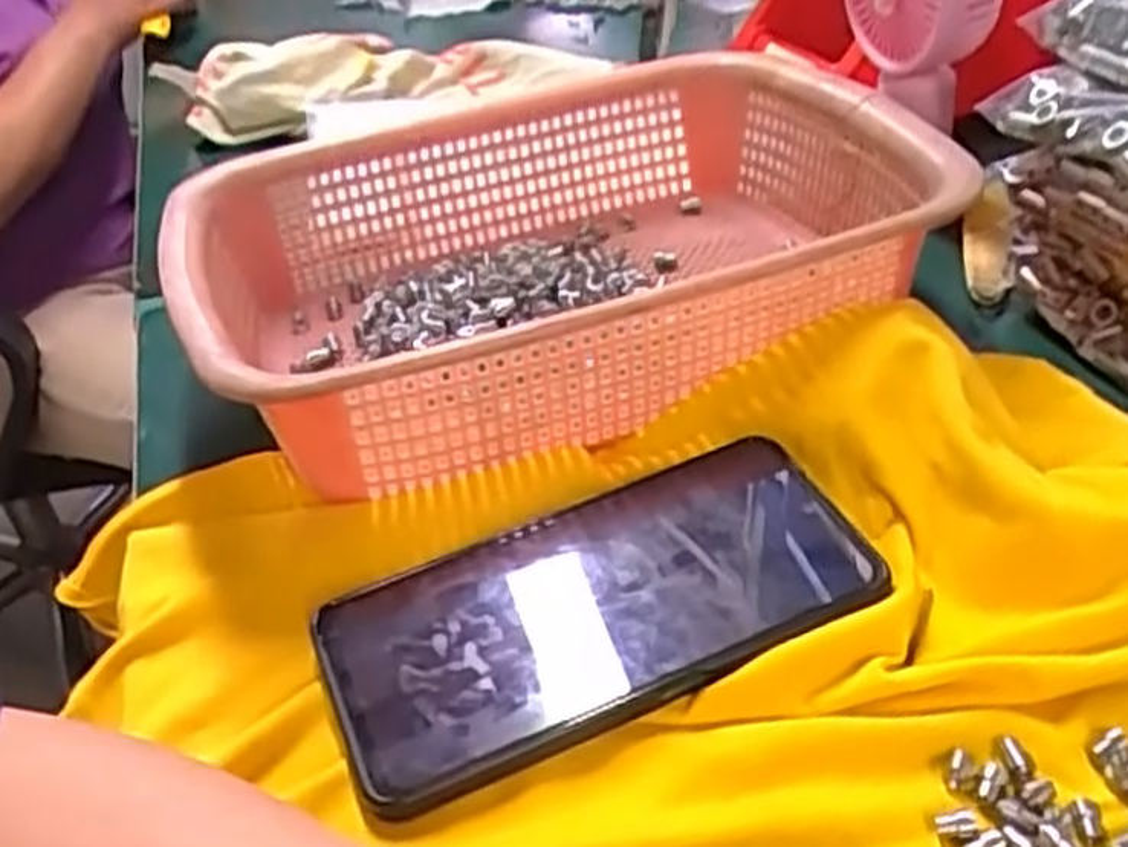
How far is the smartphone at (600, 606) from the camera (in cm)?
33.4
